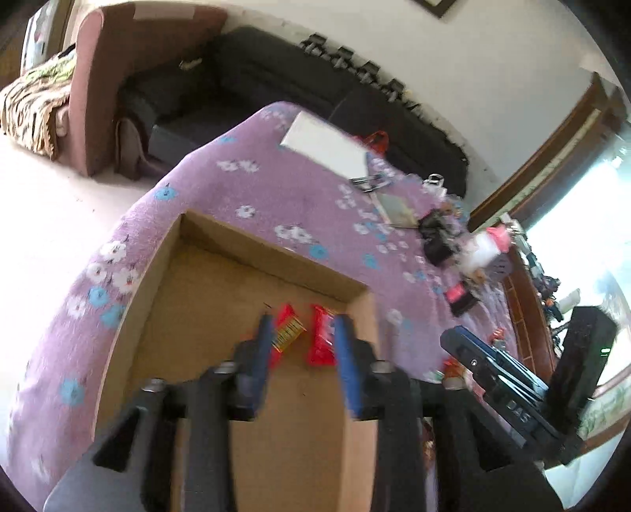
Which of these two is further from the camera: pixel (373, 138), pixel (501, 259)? pixel (373, 138)
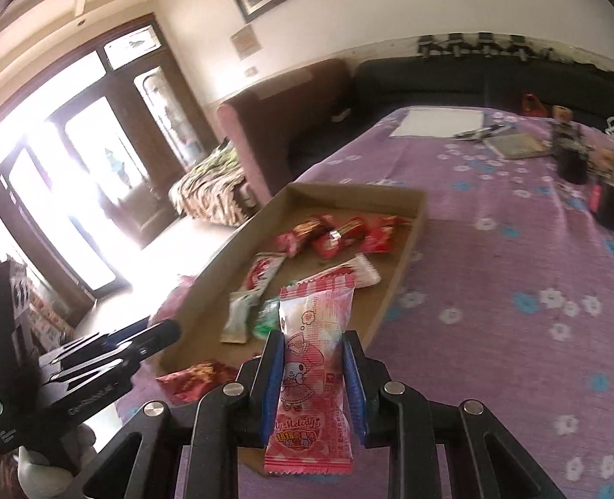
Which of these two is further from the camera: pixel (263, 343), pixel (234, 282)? pixel (234, 282)
